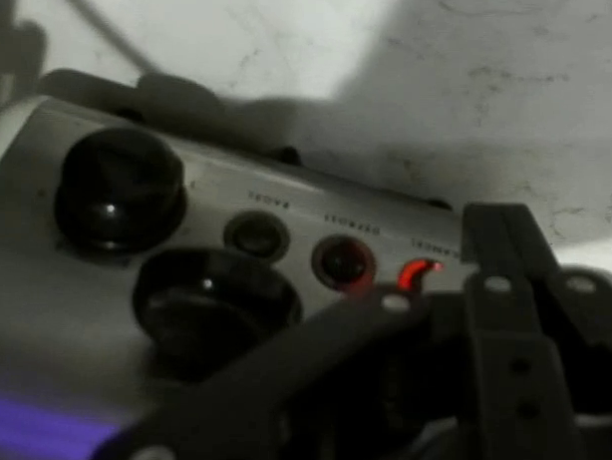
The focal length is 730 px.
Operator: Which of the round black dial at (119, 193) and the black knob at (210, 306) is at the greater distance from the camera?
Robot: round black dial
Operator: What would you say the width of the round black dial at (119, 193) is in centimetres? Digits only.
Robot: 2.9
